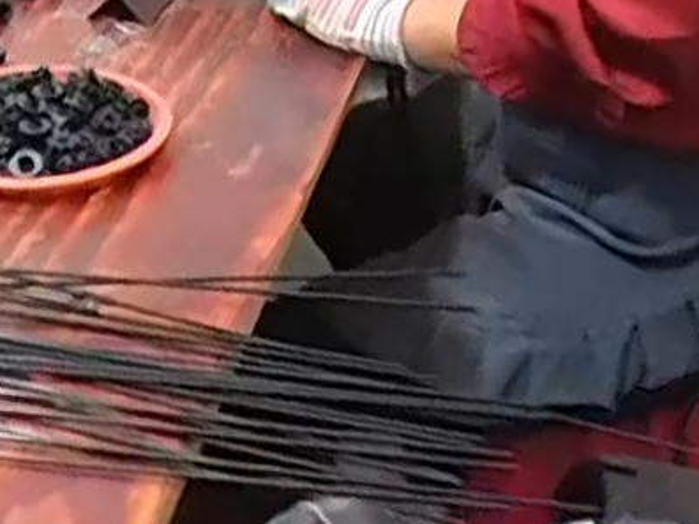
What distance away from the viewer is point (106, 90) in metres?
0.689

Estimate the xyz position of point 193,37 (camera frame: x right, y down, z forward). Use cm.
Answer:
(-11.9, -17.1, 83.3)

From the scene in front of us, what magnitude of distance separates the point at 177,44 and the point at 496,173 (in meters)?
0.314

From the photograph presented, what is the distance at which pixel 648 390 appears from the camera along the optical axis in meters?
0.850

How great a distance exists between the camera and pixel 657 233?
2.733ft

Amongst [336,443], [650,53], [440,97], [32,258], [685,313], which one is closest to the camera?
[336,443]

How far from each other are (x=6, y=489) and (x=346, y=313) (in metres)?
0.439

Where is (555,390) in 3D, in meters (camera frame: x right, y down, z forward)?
(0.154, 0.097, 0.858)

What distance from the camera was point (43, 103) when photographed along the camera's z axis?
0.667 meters

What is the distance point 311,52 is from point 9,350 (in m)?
0.419

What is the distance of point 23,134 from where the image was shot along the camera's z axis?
641 mm

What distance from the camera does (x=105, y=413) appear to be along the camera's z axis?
47.3cm

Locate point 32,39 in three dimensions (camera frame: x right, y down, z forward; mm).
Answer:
(-242, -170, 826)

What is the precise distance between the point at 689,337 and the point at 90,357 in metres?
0.499

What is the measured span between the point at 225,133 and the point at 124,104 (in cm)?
6.6

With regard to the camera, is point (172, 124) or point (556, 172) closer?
point (172, 124)

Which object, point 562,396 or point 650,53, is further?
point 562,396

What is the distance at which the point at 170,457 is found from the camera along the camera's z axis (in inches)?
17.93

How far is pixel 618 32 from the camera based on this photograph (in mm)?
645

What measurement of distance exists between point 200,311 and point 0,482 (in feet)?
0.438

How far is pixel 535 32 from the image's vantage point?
674mm

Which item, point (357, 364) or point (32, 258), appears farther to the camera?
point (32, 258)

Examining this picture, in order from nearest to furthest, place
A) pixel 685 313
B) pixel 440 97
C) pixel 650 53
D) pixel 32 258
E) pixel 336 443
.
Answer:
pixel 336 443 → pixel 32 258 → pixel 650 53 → pixel 685 313 → pixel 440 97
